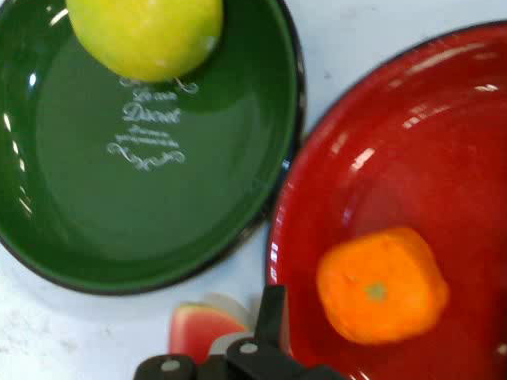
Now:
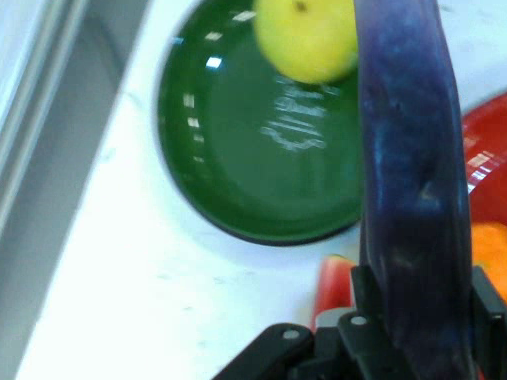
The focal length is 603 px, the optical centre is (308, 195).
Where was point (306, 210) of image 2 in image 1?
[169, 242]
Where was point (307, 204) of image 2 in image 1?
[170, 234]
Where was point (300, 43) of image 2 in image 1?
[124, 28]
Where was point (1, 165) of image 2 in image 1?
out of view
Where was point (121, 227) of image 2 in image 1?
out of view
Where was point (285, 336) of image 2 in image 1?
on the gripper
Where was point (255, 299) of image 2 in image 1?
[117, 364]
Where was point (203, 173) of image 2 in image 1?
[35, 210]
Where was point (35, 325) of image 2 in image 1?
out of view
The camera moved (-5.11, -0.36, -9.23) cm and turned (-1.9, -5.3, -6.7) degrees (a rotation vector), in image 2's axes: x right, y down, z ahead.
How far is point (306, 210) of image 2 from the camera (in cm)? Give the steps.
Same point in image 1: (169, 242)
Lens distortion: small
Without the rotation = (169, 242) rotated by (1.9, 5.3, 6.7) degrees = (223, 208)
Parallax in x = 223 - 306 = -83 px
Pixels from centre = 223 - 308 = -85 px
Depth = (focal length * move right - pixels from centre * move ahead) / parallax = (603 * (-5.11) - (-85) * (-9.23)) / (-83) = (-3081.33 - 784.55) / (-83) = -3865.88 / (-83) = 46.6 cm
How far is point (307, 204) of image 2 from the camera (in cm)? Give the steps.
Same point in image 1: (170, 234)
Lens distortion: small
Without the rotation = (170, 234) rotated by (1.9, 5.3, 6.7) degrees = (225, 201)
Parallax in x = 225 - 307 = -82 px
Pixels from centre = 225 - 308 = -83 px
Depth = (focal length * move right - pixels from centre * move ahead) / parallax = (603 * (-5.11) - (-83) * (-9.23)) / (-82) = (-3081.33 - 766.09) / (-82) = -3847.42 / (-82) = 46.9 cm
